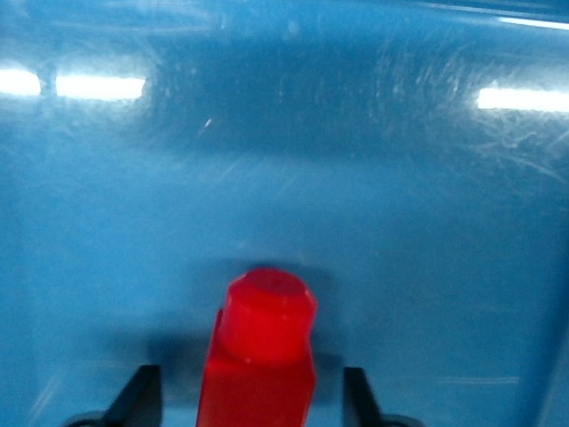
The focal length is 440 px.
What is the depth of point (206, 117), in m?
0.13
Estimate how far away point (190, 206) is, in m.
0.14
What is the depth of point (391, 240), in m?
0.14
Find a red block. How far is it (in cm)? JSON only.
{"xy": [258, 385], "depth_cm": 12.0}
